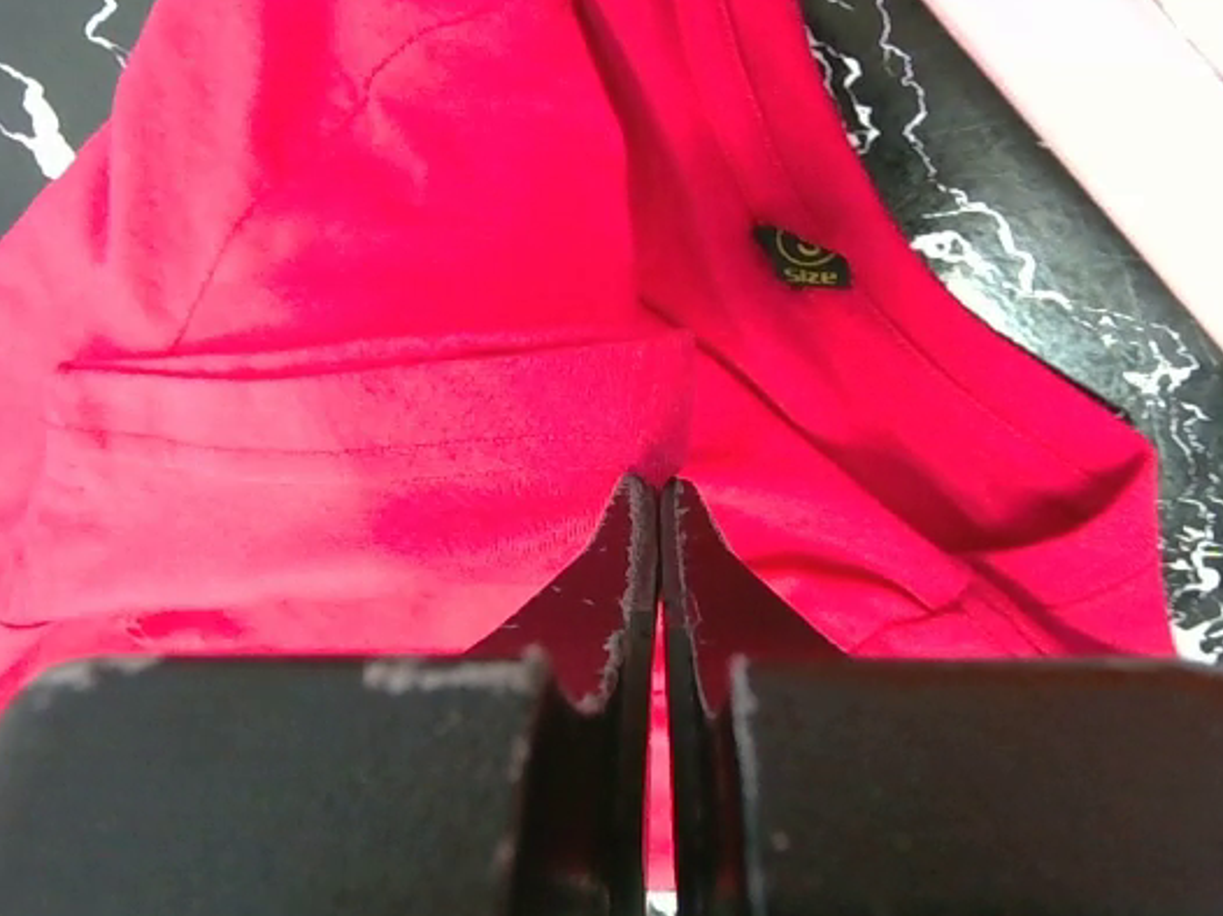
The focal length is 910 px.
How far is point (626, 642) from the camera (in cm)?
8.4
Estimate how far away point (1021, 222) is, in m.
0.184
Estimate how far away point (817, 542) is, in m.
0.202
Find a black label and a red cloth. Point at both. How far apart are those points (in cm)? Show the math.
Black label: pixel (803, 263), depth ≈ 19.3 cm
Red cloth: pixel (398, 268), depth ≈ 18.1 cm
Offset in the image plane ≈ 8.2 cm
Depth offset = 19.3 - 18.1 = 1.2 cm
Distance = √(offset in the image plane² + depth offset²) = √(8.2² + 1.2²) = 8.3 cm
